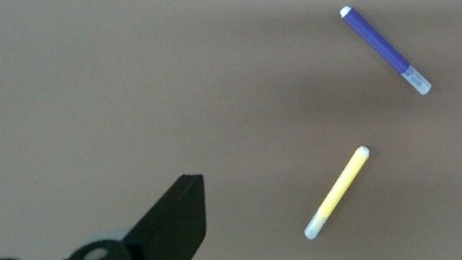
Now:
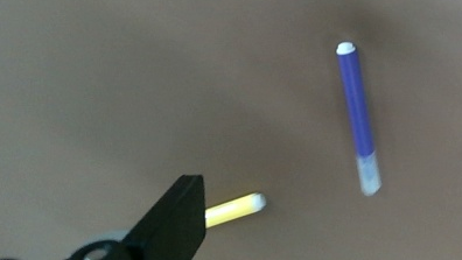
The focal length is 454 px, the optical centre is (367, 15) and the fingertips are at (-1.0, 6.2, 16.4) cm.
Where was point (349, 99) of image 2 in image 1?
[369, 40]
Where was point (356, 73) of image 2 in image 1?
[362, 21]
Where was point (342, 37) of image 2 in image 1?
[339, 6]
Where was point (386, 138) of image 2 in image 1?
[410, 49]
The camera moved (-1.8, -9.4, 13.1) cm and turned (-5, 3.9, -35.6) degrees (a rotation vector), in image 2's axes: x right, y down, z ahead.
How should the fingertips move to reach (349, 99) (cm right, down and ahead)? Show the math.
Match in image 1: (369, 40)
Lens distortion: small
With the camera's turn undone = (369, 40) rotated by (5, -3.9, 35.6) degrees = (337, -10)
Disparity in y = -10 - 99 = -109 px
Pixels from centre = -10 - 15 = -25 px
Depth = (focal length · move down - pixels from centre · move ahead) / disparity = (454 · (-9.4) - (-25) · 13.1) / (-109) = (-4267.6 - (-327.5)) / (-109) = -3940.1 / (-109) = 36.1 cm
Right of the camera = (x - centre x) · depth / focal length = (349 - 367) · 36.1 / 454 = -1.4 cm
Down from the camera = (y - centre y) · depth / focal length = (99 - 15) · 36.1 / 454 = 6.7 cm
From the fingertips = (right, down, depth) - fingertips = (-1.4, 6.7, 36.1) - (-1.0, 6.2, 16.4) = (-0.4, 0.5, 19.7) cm
Between the fingers? no
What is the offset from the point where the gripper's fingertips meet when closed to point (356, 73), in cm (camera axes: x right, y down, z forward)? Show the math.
Match in image 1: (362, 21)
Lens distortion: small
With the camera's turn undone = (362, 21) rotated by (5, -3.9, 35.6) degrees = (342, -30)
Disparity in y = -30 - 73 = -103 px
Pixels from centre = -30 - 15 = -45 px
Depth = (focal length · move down - pixels from centre · move ahead) / disparity = (454 · (-9.4) - (-45) · 13.1) / (-103) = (-4267.6 - (-589.5)) / (-103) = -3678.1 / (-103) = 35.7 cm
Right of the camera = (x - centre x) · depth / focal length = (356 - 367) · 35.7 / 454 = -0.9 cm
Down from the camera = (y - centre y) · depth / focal length = (73 - 15) · 35.7 / 454 = 4.6 cm
From the fingertips = (right, down, depth) - fingertips = (-0.9, 4.6, 35.7) - (-1.0, 6.2, 16.4) = (0.1, -1.6, 19.3) cm
Between the fingers? no
